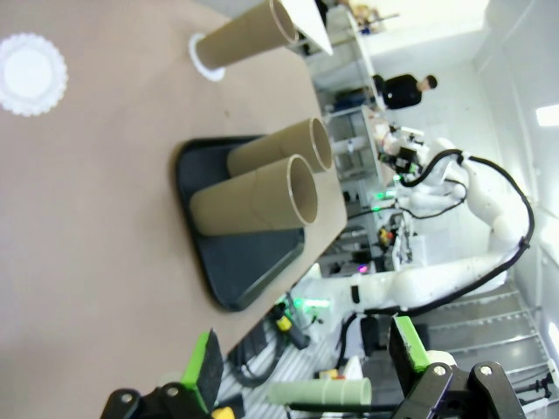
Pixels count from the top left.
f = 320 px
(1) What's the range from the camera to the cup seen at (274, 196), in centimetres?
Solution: 34.5 cm
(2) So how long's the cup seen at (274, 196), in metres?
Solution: 0.166 m
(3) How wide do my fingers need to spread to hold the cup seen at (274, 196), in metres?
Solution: 0.072 m
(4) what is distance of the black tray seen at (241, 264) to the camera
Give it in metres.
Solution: 0.505 m
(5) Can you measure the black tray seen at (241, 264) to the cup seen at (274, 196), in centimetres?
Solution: 19.6 cm
